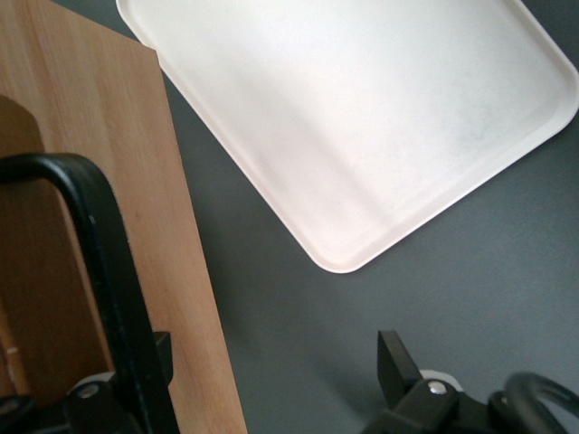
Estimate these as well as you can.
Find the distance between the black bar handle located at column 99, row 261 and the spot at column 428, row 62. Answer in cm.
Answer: approx. 30.7cm
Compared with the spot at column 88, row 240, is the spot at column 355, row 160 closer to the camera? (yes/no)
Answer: no
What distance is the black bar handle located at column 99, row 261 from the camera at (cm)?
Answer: approx. 9.4cm
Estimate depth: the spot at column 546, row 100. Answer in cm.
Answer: approx. 28.7cm
